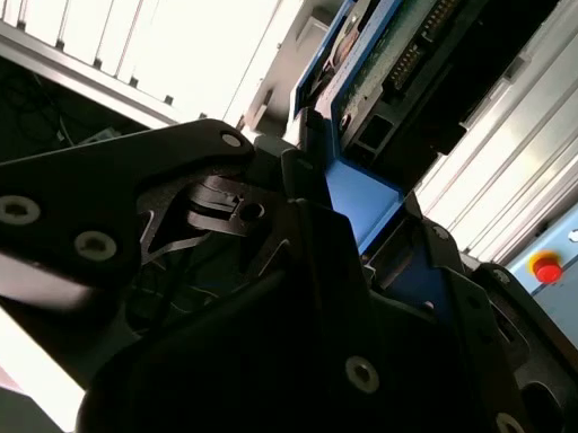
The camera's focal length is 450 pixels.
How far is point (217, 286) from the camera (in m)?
1.606
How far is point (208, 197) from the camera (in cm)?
10.6
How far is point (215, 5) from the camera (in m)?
0.423
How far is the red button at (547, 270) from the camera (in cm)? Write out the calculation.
Actual size ≈ 3.0 cm
Edges: (541, 258), (553, 282)
Size in the image = √((553 − 541)² + (282 − 258)²) = 27 px
Depth = focal length × actual size ÷ size in the image = 450 × 3.0 ÷ 27 = 50.0 cm
